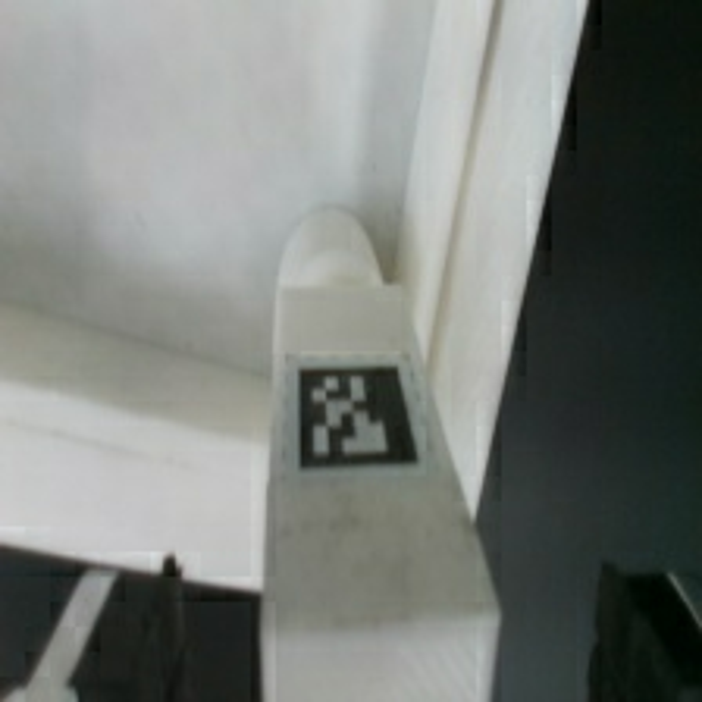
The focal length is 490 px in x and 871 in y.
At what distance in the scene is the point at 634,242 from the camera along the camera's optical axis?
173 mm

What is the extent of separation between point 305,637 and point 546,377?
0.465 feet

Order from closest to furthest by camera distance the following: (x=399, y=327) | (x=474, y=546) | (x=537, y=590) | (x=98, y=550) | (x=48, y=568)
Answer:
(x=474, y=546) → (x=399, y=327) → (x=98, y=550) → (x=48, y=568) → (x=537, y=590)

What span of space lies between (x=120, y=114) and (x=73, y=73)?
13mm

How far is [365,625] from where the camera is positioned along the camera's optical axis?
2.42 inches

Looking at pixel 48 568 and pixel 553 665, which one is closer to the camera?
pixel 48 568

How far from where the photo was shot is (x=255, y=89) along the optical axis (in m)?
0.141

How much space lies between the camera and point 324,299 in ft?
0.373

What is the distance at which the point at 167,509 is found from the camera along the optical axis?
0.135m

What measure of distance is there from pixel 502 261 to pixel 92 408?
0.110 m

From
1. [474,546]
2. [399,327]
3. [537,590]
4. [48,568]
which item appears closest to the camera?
[474,546]

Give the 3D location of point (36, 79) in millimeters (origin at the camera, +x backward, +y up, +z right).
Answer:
(-132, 40, -85)

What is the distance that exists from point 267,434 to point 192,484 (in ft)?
0.070

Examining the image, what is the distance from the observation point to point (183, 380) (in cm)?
14.4

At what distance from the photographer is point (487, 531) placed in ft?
0.625

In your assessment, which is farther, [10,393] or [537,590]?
[537,590]

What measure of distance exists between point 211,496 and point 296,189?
56mm

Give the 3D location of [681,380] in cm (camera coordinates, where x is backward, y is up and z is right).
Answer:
(-18.8, -0.8, 12.4)

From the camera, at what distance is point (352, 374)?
0.096 metres

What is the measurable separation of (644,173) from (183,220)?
150 mm

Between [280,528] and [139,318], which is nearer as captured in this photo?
[280,528]

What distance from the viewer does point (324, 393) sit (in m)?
0.092

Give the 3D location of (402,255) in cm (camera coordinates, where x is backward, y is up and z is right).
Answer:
(-15.1, 1.5, 1.4)
